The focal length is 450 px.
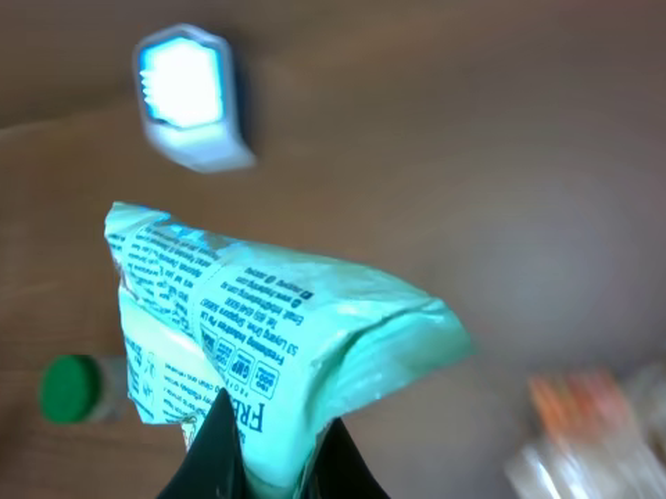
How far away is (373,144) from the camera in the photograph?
435 mm

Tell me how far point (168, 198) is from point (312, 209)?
19.0 cm

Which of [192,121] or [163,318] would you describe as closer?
[163,318]

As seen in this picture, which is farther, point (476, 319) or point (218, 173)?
point (218, 173)

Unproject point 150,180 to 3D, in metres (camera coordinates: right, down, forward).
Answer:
(-0.225, -0.085, 0.534)

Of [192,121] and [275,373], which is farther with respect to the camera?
[192,121]

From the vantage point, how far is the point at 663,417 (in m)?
0.295

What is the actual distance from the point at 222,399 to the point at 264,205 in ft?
1.294

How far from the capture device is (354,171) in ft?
1.431

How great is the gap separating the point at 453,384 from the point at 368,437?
0.276 feet

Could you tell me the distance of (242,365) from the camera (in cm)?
8.1

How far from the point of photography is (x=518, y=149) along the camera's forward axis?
15.18 inches

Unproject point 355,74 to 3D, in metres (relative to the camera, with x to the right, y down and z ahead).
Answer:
(0.022, -0.177, 0.457)

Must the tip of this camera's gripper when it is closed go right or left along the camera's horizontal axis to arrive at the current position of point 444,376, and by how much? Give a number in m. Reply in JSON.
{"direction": "right", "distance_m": 0.098}

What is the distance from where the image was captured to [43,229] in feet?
1.955

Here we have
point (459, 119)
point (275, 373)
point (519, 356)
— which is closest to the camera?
point (275, 373)

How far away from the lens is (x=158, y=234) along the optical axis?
0.120m

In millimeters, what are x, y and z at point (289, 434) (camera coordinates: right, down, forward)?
(-7, 30, 72)

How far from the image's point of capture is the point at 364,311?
7.8 centimetres

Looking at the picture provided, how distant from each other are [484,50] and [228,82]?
0.246m

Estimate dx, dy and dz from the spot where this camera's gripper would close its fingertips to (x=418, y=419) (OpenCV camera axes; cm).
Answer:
(7.8, 10.3, 27.7)

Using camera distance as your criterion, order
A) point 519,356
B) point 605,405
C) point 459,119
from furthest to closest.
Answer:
point 459,119 → point 519,356 → point 605,405

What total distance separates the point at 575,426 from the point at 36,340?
602mm

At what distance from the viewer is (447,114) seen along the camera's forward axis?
41.4 centimetres

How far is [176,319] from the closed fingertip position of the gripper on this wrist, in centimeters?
3.5

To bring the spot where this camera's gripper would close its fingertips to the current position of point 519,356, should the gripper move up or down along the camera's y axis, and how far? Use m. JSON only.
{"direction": "down", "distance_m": 0.047}
